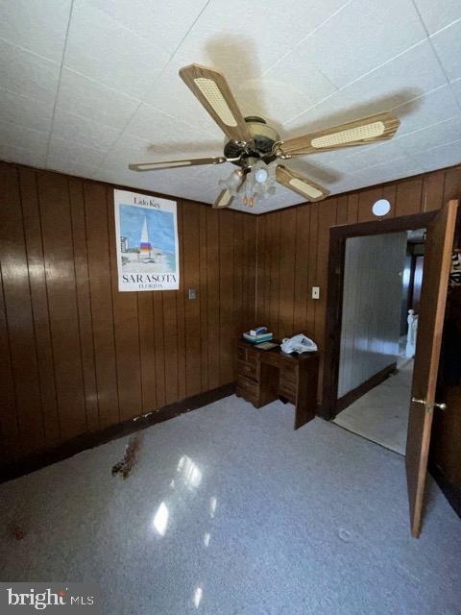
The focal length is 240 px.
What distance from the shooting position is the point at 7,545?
132cm

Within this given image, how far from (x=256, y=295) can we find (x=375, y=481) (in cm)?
215

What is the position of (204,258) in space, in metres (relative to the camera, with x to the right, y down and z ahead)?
(-0.29, -0.54, 2.65)

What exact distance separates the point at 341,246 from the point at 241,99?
1.68m

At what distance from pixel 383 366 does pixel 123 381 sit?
3.46 m

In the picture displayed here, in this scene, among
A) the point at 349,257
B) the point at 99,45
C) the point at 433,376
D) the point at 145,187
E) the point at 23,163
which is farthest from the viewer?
the point at 349,257

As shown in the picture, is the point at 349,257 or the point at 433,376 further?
the point at 349,257

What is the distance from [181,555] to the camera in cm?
128

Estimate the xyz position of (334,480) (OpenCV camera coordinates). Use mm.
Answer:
(772, 1285, 1759)

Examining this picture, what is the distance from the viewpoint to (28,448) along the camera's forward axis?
71.7 inches

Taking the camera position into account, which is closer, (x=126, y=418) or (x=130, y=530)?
(x=130, y=530)

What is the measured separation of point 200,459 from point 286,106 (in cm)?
240

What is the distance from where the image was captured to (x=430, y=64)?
888 mm

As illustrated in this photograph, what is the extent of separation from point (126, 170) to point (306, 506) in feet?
8.76

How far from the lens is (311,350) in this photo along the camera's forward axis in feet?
8.19

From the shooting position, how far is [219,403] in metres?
2.85

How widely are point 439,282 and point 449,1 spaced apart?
1.06 meters

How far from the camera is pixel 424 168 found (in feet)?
5.73

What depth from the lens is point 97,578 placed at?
1.17m

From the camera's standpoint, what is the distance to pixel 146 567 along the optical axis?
1.22 metres

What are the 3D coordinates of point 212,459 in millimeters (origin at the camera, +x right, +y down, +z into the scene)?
(-146, 1254, 1954)

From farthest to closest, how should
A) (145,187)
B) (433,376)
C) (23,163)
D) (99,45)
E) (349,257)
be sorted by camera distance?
(349,257)
(145,187)
(23,163)
(433,376)
(99,45)

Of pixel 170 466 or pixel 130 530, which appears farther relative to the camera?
pixel 170 466
